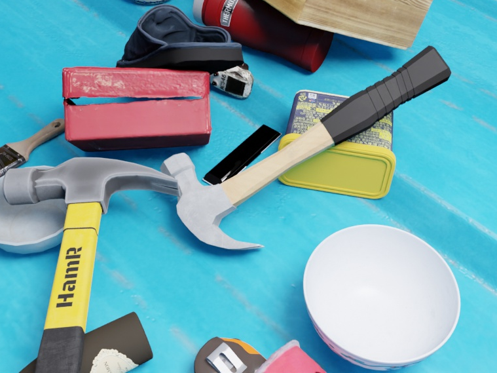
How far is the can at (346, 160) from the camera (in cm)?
73.5
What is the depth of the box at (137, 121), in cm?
68.8
